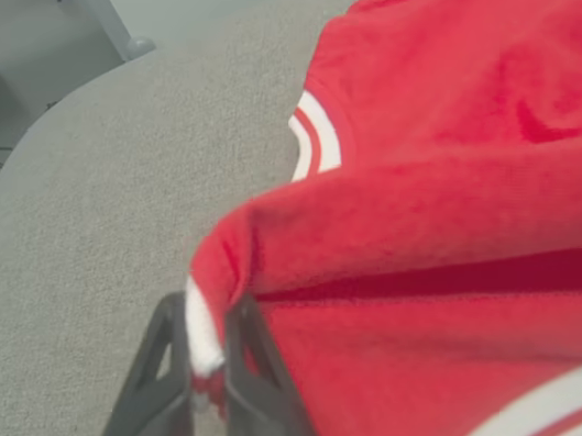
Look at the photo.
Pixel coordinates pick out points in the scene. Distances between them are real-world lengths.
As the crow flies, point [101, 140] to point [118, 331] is 0.16 m.
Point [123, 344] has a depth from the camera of 0.20 m.
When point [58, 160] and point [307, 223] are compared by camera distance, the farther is point [58, 160].
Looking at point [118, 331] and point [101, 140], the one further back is point [101, 140].
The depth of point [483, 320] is 0.14 m.
